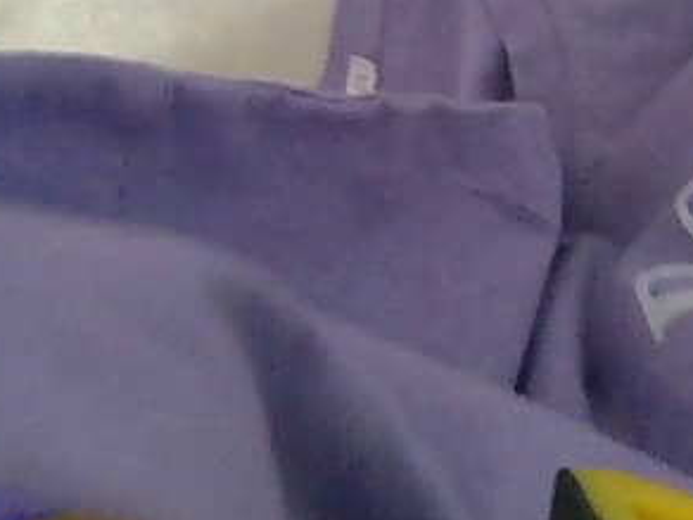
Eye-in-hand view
Prompt: Quick one: depth of the spot at (x=176, y=381)?
a: 3.5 in b: 1.6 in c: 7.6 in
Response: a

Prompt: Find the distance between the spot at (x=466, y=70) and the camera.
a: 11.6 in b: 24.7 in
Response: a

Prompt: Is the spot at (x=611, y=390) less than 6 in from the camera?
a: No b: Yes
Response: a

Prompt: Please tell me the depth of the spot at (x=399, y=290) as seen from the camera.
a: 16.7 in b: 5.3 in c: 9.4 in
Response: c

Prompt: The spot at (x=442, y=129) — depth?
a: 45.9 in b: 21.2 in c: 9.8 in d: 4.5 in
Response: c

Prompt: Estimate the distance between the camera and the spot at (x=684, y=390).
a: 23.9 in b: 8.1 in c: 4.7 in d: 13.9 in
Response: b

Prompt: distance the spot at (x=176, y=381) and the spot at (x=684, y=390)
a: 5.9 in b: 12.1 in c: 1.4 in d: 2.9 in
Response: a

Prompt: Let me know the depth of the spot at (x=518, y=127).
a: 18.2 in b: 10.1 in
Response: b

